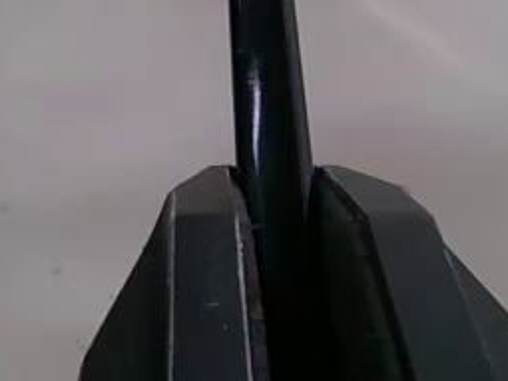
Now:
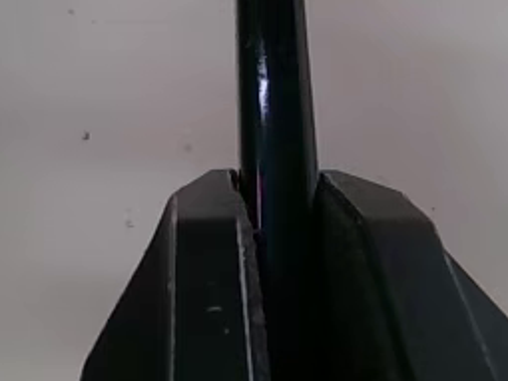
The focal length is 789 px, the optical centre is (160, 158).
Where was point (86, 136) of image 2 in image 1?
out of view
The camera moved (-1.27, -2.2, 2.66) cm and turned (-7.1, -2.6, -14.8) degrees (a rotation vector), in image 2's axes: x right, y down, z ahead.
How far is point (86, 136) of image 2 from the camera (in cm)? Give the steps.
Match in image 1: out of view, so can't triangulate
Estimated depth ~ 17.0 cm
